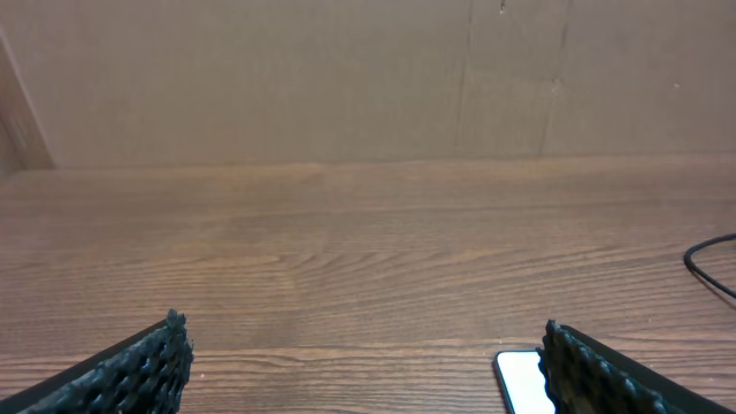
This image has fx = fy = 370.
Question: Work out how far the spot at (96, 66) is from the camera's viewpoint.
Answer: ~0.549 m.

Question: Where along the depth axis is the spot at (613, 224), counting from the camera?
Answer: ~0.445 m.

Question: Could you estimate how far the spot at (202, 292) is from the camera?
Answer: ~0.357 m.

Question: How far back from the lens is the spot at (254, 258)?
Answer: ~0.404 m.

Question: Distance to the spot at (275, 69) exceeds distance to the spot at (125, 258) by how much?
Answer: ~0.153 m.

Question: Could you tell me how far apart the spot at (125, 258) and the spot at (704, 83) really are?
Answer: ~0.855 m.

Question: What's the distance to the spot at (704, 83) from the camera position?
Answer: ~0.586 m.

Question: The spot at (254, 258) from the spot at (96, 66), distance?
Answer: ~0.413 m.

